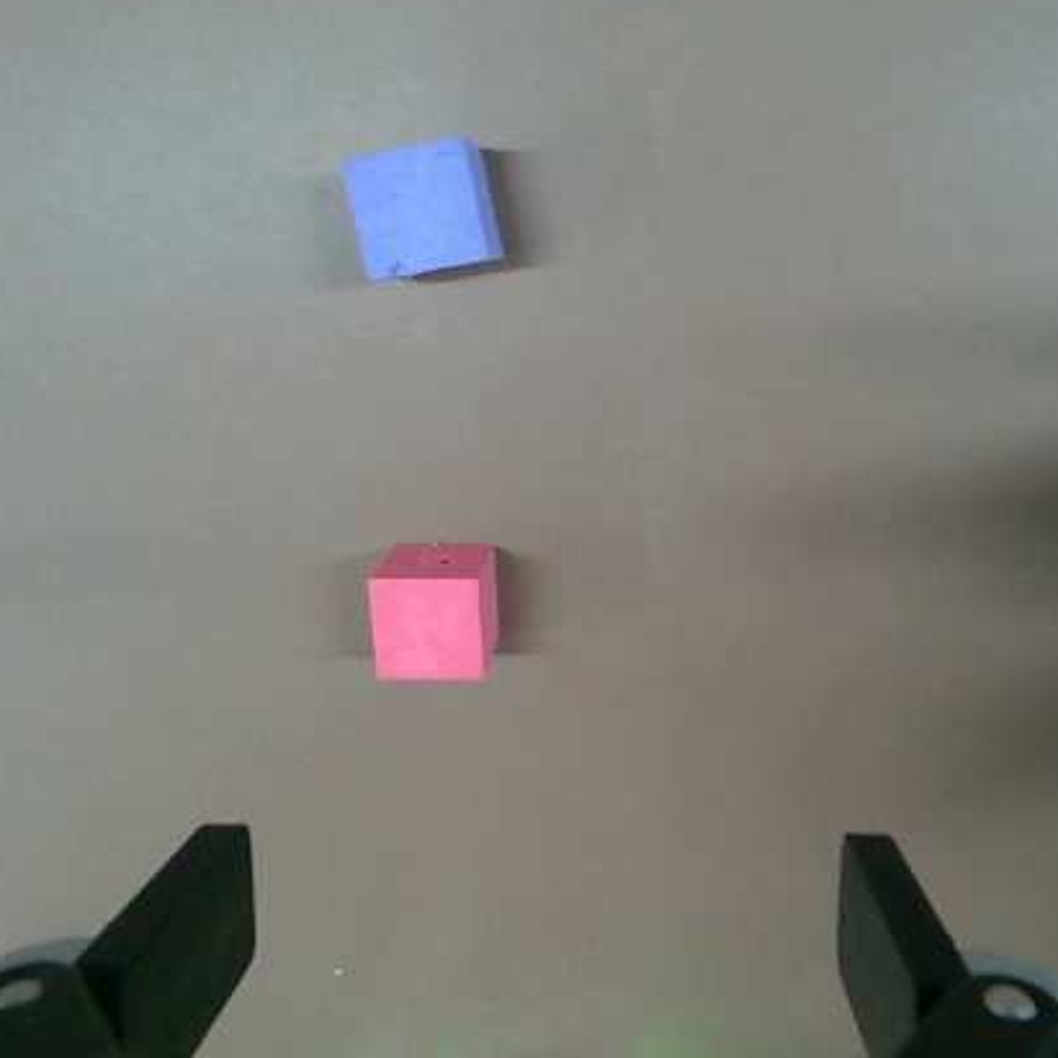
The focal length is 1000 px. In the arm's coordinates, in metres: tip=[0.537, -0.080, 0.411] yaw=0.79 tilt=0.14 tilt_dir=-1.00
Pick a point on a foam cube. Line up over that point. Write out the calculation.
Foam cube: pixel (423, 199)
Spot straight below the gripper: (614, 455)
Offset right in the picture ≈ -0.088 m
Offset up in the picture ≈ 0.138 m
Picture right, in the arm's axes = (cos(yaw), sin(yaw)) = (cos(0.79), sin(0.79)) = (0.704, 0.710)
Picture up, in the arm's axes = (-sin(yaw), cos(yaw)) = (-0.710, 0.704)
Move = offset right × picture right + offset up × picture up = -0.088 × (0.704, 0.710) + 0.138 × (-0.710, 0.704) = (-0.160, 0.035) m
New position = tip + move = (0.537, -0.080) + (-0.160, 0.035) = (0.377, -0.045) m
Distance to move = √((-0.160)² + 0.035²) = 0.164 m
Already lined up (within 0.02 m)? 0.164 ≥ 0.02, so no
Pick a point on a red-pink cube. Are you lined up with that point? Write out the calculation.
Red-pink cube: pixel (433, 593)
Spot straight below the gripper: (614, 455)
Offset right in the picture ≈ -0.096 m
Offset up in the picture ≈ -0.063 m
Picture right, in the arm's axes = (cos(yaw), sin(yaw)) = (cos(0.79), sin(0.79)) = (0.704, 0.710)
Picture up, in the arm's axes = (-sin(yaw), cos(yaw)) = (-0.710, 0.704)
Move = offset right × picture right + offset up × picture up = -0.096 × (0.704, 0.710) + (-0.063) × (-0.710, 0.704) = (-0.023, -0.113) m
New position = tip + move = (0.537, -0.080) + (-0.023, -0.113) = (0.514, -0.193) m
Distance to move = √((-0.023)² + (-0.113)²) = 0.115 m
Lined up (within 0.02 m)? 0.115 ≥ 0.02, so no
